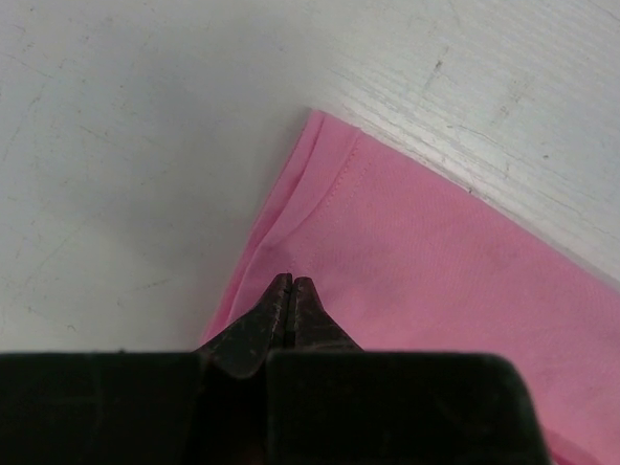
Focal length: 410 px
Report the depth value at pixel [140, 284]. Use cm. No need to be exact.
The depth is 17 cm.

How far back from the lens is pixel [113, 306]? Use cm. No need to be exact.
I'd estimate 18 cm.

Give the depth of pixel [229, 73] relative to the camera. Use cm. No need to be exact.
It's roughly 15 cm from the lens.

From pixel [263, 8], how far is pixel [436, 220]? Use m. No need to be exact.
Straight line: 0.10 m.

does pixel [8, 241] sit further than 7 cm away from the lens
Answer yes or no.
Yes

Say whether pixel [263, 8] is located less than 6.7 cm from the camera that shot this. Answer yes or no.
No

